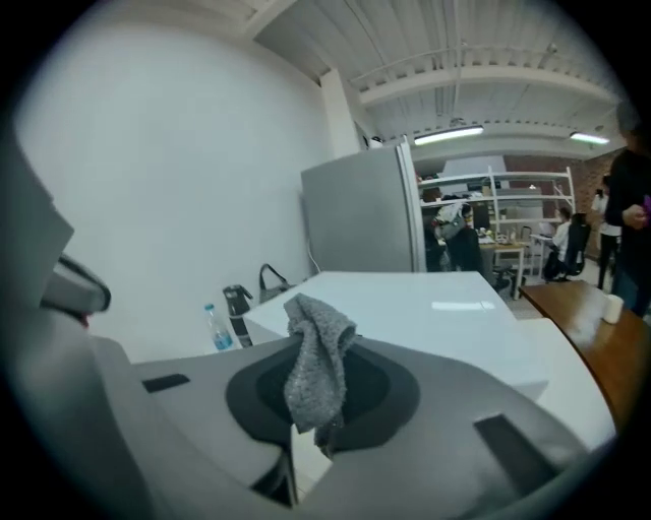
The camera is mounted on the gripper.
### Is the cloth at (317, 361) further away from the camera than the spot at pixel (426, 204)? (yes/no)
no

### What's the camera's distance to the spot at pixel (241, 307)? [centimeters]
50.1

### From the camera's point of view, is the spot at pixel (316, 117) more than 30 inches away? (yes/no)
yes

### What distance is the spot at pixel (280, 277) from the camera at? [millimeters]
750

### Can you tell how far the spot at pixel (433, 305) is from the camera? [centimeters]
21.6

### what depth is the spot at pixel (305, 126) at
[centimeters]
97.5

